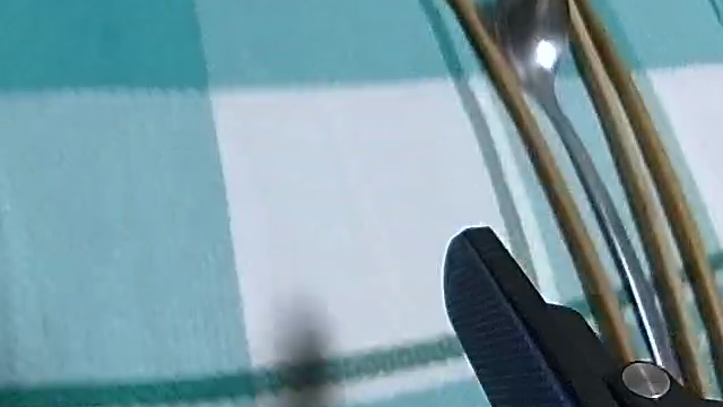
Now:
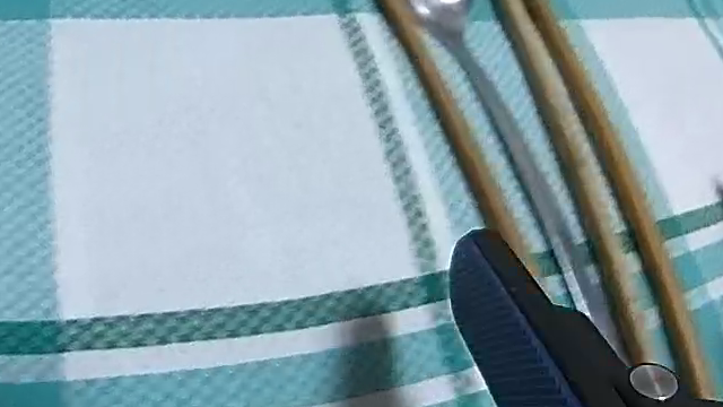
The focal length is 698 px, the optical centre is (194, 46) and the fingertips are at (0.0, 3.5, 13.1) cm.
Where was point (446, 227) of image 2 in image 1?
[545, 269]
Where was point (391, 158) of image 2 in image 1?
[504, 213]
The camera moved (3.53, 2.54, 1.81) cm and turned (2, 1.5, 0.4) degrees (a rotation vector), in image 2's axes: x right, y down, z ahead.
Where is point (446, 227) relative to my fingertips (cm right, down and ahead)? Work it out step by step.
Match in image 1: (545, 269)
Lens distortion: too large to triangulate
Estimated depth ≈ 15.0 cm
Right of the camera ≈ 5.8 cm
Down from the camera ≈ 4.2 cm
Offset = (right, down, depth) - fingertips = (5.8, 4.2, 15.0) - (0.0, 3.5, 13.1) = (5.8, 0.7, 1.9) cm
Between the fingers? no
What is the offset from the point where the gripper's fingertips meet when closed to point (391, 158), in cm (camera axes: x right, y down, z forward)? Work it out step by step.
Match in image 1: (504, 213)
Lens distortion: too large to triangulate
Estimated depth ≈ 16.0 cm
Right of the camera ≈ 4.7 cm
Down from the camera ≈ 2.7 cm
Offset = (right, down, depth) - fingertips = (4.7, 2.7, 16.0) - (0.0, 3.5, 13.1) = (4.7, -0.8, 2.9) cm
Between the fingers? no
